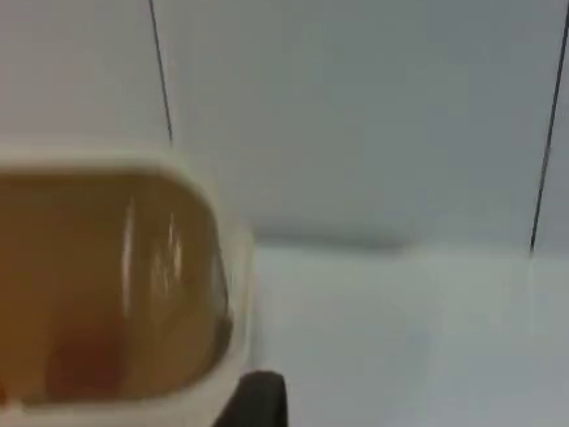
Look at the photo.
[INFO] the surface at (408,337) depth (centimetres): 76
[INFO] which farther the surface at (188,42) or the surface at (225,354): surface at (188,42)
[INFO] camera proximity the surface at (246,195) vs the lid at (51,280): lid at (51,280)
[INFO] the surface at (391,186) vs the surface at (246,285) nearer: surface at (246,285)
